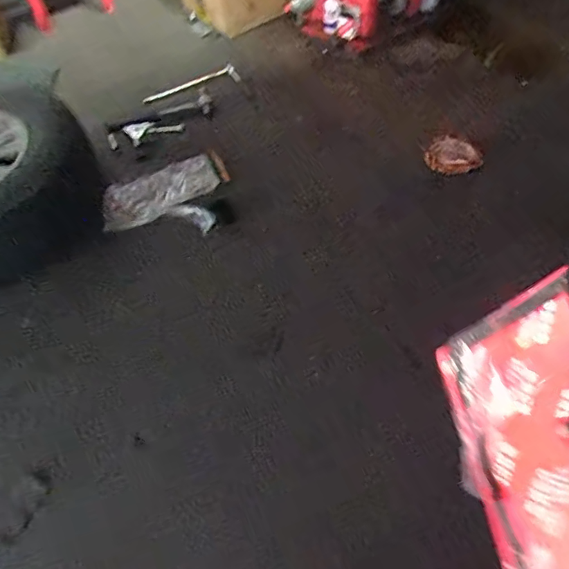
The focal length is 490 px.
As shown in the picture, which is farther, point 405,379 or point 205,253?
point 205,253

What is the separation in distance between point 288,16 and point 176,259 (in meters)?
1.141

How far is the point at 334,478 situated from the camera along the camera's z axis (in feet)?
3.782

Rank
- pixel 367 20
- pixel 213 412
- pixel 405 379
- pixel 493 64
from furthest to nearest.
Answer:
pixel 493 64, pixel 367 20, pixel 405 379, pixel 213 412

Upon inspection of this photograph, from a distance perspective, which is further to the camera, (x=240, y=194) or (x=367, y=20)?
(x=367, y=20)

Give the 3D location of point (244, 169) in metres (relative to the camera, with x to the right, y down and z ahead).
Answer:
(-0.125, -0.361, 1.527)

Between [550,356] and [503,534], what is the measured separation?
18.6 cm

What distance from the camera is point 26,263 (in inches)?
49.45

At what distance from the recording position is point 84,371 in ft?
4.710

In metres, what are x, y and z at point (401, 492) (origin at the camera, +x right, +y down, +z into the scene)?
(0.267, 0.473, 1.107)

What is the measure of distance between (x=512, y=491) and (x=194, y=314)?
117.8 centimetres

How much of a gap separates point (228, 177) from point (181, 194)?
6.00 inches

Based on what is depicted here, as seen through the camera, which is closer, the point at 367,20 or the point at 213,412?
the point at 213,412

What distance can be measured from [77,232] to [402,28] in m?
1.392

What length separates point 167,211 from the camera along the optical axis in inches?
55.01

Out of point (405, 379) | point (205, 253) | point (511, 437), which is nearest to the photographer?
point (511, 437)

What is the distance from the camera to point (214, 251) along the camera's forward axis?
148.1cm

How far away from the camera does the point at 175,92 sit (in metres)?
1.678

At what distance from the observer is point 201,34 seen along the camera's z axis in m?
1.927

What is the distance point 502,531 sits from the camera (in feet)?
1.622

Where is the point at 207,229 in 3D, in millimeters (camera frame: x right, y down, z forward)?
(-218, -155, 1376)

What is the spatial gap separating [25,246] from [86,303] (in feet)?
0.756

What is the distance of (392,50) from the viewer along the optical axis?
179.0 cm
